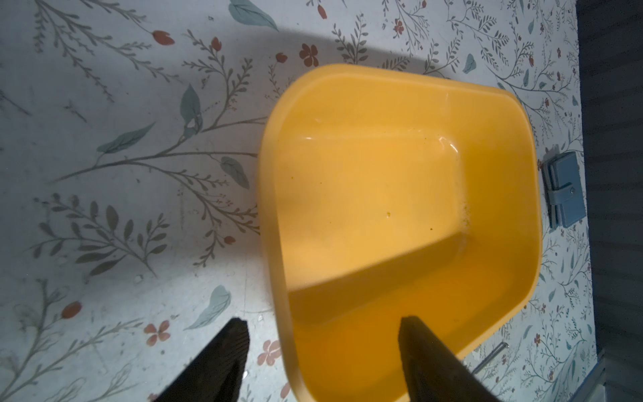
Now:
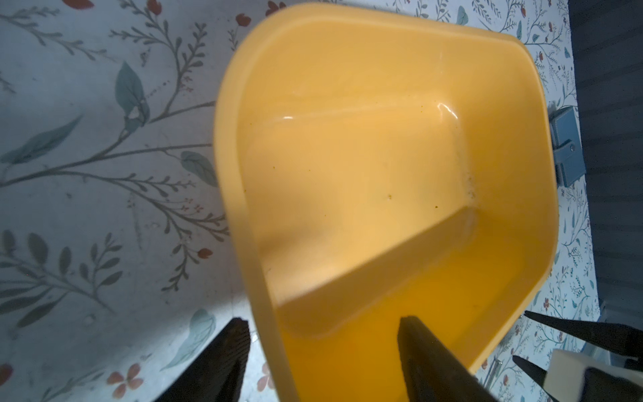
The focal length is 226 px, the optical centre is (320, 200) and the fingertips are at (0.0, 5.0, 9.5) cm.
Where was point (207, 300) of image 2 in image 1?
[226, 279]
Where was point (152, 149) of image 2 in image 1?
[200, 153]
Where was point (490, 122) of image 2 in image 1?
[485, 159]
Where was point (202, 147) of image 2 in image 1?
[237, 154]
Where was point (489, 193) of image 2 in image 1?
[481, 223]
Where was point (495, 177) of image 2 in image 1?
[487, 208]
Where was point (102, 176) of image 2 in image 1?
[163, 169]
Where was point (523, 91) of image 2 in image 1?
[514, 136]
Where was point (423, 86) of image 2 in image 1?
[427, 122]
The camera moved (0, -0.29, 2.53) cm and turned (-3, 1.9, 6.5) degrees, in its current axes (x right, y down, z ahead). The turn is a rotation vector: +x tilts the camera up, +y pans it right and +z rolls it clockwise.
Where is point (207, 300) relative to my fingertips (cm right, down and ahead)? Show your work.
Match in image 1: (226, 279)
Lens distortion: small
With the camera's turn undone = (226, 279) rotated by (3, -1.9, -6.5) degrees = (228, 277)
Disparity in y = 277 - 300 = -23 px
Pixels from centre = 277 - 200 = 77 px
Depth = (focal length * move down - pixels from centre * move ahead) / disparity = (226 * (-0.29) - 77 * 2.53) / (-23) = (-65.54 - 194.81) / (-23) = -260.35 / (-23) = 11.3 cm
Right of the camera ~ -5.7 cm
Down from the camera ~ 4.7 cm
Offset = (right, down, depth) - fingertips = (-5.7, 4.7, 11.3) - (0.0, 5.0, 9.5) = (-5.7, -0.3, 1.8) cm
Between the fingers? no
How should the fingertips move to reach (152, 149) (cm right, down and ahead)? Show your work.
Match in image 1: (200, 153)
Lens distortion: small
With the camera's turn undone = (200, 153) rotated by (3, -1.9, -6.5) degrees = (183, 154)
Disparity in x = 183 - 152 = 31 px
Pixels from centre = 183 - 320 = -137 px
Depth = (focal length * move right - pixels from centre * move ahead) / disparity = (226 * 0 - (-137) * 2.53) / 31 = (0 - (-346.61)) / 31 = 346.61 / 31 = 11.2 cm
Right of the camera = (x - centre x) * depth / focal length = (152 - 320) * 11.2 / 226 = -8.3 cm
Down from the camera = (y - centre y) * depth / focal length = (149 - 200) * 11.2 / 226 = -2.5 cm
Offset = (right, down, depth) - fingertips = (-8.3, -2.5, 11.2) - (0.0, 5.0, 9.5) = (-8.3, -7.5, 1.7) cm
Between the fingers? no
